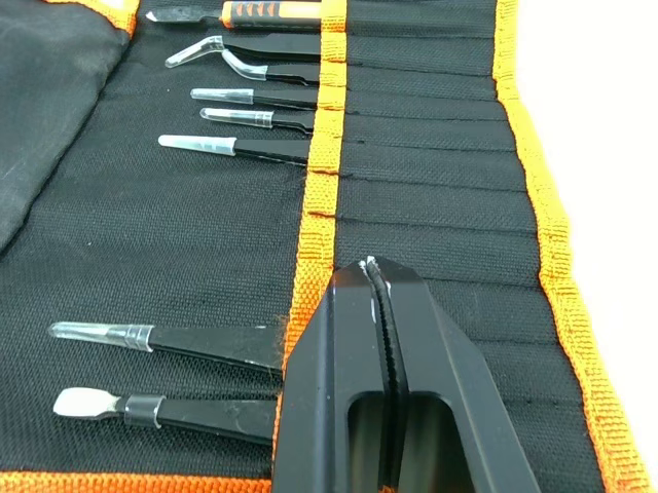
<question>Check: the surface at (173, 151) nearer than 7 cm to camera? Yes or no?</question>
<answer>No.</answer>
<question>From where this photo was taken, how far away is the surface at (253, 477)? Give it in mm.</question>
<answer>Roughly 78 mm.</answer>
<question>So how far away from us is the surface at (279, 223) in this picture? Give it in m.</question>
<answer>Roughly 0.118 m.</answer>
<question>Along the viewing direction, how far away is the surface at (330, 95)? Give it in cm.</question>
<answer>Roughly 14.4 cm.</answer>
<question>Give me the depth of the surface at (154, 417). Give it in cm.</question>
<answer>Roughly 8.2 cm.</answer>
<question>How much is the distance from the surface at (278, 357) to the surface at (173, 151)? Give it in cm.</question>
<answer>Roughly 8.3 cm.</answer>
